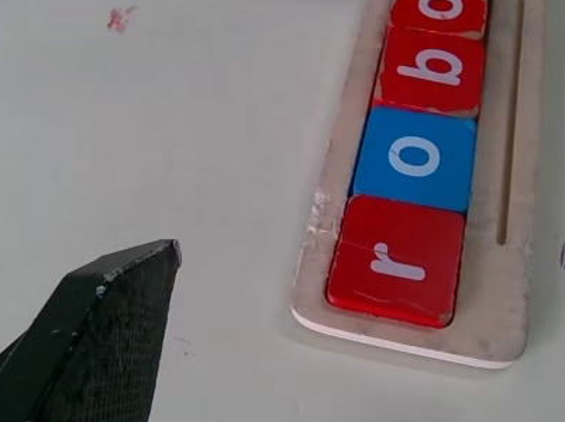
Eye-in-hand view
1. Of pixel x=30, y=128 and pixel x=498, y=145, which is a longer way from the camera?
Pixel x=30, y=128.
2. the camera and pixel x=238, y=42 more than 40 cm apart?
Nope.
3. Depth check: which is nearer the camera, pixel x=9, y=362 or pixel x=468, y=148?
Pixel x=9, y=362.
